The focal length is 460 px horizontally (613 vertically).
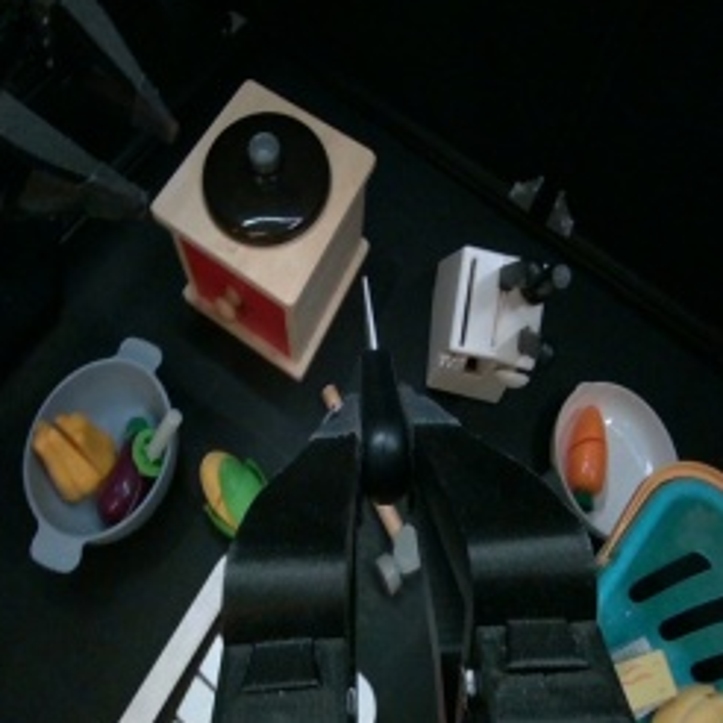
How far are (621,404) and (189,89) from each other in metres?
0.589

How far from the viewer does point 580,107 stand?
44.9cm

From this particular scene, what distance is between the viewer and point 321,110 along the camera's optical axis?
61.6 cm

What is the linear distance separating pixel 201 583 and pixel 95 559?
0.097 metres

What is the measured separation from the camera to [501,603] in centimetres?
7.2

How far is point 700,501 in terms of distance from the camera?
0.325 meters

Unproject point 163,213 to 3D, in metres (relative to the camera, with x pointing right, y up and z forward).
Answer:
(-0.177, 0.099, 0.407)

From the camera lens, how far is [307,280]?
394 millimetres

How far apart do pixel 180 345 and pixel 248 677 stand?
455mm

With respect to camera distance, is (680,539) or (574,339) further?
(574,339)

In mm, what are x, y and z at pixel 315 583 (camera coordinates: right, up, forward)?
(-7, -26, 72)

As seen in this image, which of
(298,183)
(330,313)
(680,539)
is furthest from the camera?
(330,313)

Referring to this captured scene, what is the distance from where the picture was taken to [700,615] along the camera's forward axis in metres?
0.385

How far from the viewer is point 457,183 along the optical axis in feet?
1.904

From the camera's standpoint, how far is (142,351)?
426 mm

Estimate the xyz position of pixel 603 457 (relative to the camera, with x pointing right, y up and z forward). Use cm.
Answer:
(22.9, -6.8, 43.6)

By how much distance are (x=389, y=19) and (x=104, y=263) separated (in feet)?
1.273

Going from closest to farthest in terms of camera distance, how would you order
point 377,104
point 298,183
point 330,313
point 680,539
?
point 680,539, point 298,183, point 330,313, point 377,104

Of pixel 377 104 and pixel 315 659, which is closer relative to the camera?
pixel 315 659

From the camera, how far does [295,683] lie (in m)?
0.068

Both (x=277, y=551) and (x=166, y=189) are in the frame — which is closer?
(x=277, y=551)

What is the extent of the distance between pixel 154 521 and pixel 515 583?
419 mm
